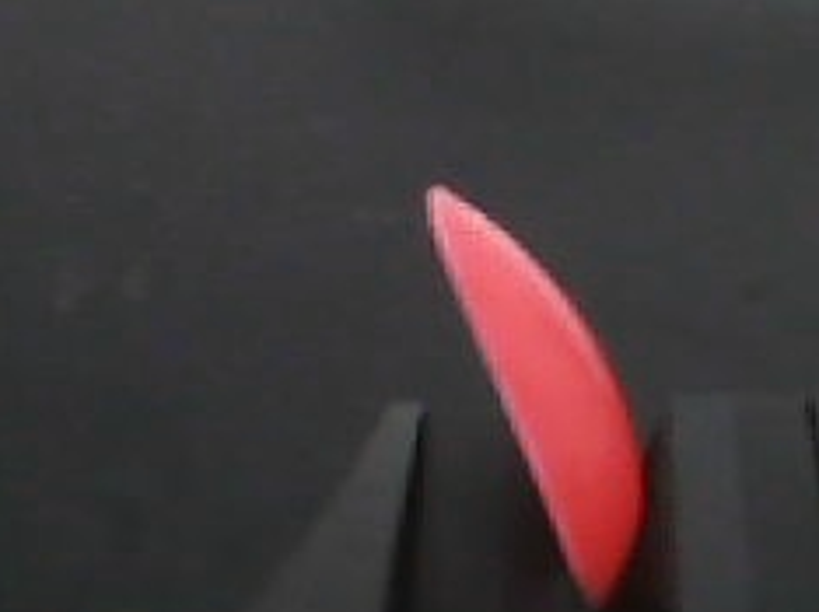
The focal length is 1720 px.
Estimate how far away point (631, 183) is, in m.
0.360
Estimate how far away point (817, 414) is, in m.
0.113
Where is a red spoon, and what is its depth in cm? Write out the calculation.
Pixel: (551, 368)
Edge pixels: (484, 213), (629, 558)
Size in pixels = √((629 − 484)² + (558 − 213)²) = 374 px
Actual size ≈ 2.3 cm
Distance from the camera = focal length × actual size / size in pixels = 1720 × 2.3 / 374 = 10.6 cm
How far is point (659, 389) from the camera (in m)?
0.310
